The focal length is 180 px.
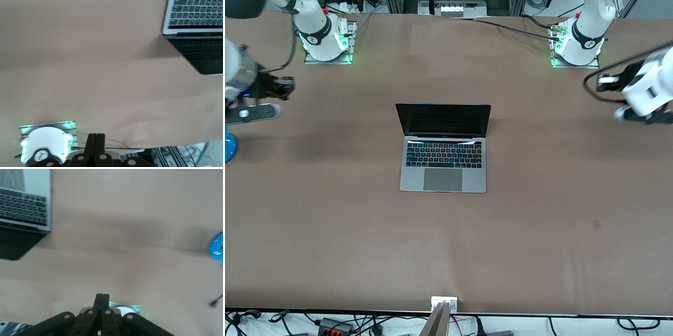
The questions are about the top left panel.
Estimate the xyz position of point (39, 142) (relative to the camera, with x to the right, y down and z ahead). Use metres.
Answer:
(-0.248, 0.201, 0.597)

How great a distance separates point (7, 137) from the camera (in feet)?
2.07

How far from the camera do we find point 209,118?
2.686 feet

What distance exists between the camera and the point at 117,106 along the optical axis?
65.7 centimetres

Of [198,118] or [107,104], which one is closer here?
[107,104]

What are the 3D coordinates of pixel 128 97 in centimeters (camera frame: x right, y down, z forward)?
(6.2, 5.0, 64.1)

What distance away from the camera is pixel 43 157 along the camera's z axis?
54.6 centimetres

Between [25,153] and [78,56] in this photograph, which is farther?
[25,153]

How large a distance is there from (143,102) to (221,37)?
0.34m

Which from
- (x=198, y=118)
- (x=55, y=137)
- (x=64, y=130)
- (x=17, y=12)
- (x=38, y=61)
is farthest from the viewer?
(x=198, y=118)

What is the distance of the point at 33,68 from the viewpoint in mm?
501

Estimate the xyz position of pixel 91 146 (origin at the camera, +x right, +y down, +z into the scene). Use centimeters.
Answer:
(-1.6, 4.9, 13.5)

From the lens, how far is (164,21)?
19.61 inches

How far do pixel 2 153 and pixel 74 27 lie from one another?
0.58m

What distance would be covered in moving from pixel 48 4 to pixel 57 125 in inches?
16.70

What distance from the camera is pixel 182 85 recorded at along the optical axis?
66.1cm

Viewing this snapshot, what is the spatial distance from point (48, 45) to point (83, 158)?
16.43 inches

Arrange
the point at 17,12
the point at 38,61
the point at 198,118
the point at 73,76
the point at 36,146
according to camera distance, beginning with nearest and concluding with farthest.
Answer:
the point at 17,12 → the point at 38,61 → the point at 73,76 → the point at 36,146 → the point at 198,118

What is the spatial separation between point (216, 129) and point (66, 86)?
774 mm

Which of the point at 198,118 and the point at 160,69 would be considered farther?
the point at 198,118

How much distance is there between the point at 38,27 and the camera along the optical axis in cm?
44.2

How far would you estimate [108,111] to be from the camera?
661 mm

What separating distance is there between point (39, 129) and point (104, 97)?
263mm
